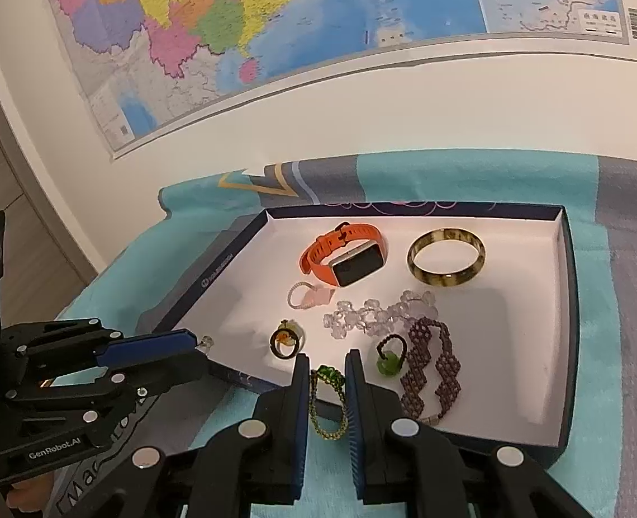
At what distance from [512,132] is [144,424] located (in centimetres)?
41.3

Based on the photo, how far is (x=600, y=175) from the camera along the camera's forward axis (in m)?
0.224

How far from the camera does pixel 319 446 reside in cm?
17.4

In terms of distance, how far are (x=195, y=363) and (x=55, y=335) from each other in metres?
0.097

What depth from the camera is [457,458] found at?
0.063 metres

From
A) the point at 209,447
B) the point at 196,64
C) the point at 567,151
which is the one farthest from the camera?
the point at 196,64

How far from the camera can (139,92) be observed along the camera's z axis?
0.495m

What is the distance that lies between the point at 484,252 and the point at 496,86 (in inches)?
6.23

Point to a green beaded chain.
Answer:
[327, 404]

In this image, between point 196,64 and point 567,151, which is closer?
point 567,151

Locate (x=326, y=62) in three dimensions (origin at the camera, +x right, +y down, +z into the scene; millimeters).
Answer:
(7, -211, 325)

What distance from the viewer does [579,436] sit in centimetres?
11.9

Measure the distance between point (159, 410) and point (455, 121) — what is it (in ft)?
1.218

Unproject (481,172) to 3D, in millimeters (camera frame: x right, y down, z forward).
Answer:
(156, -85, 296)

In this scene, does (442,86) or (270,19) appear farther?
(270,19)

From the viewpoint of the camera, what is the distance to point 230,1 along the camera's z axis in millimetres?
314

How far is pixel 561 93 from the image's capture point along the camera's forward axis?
22.1 centimetres

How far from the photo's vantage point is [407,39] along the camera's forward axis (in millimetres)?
268
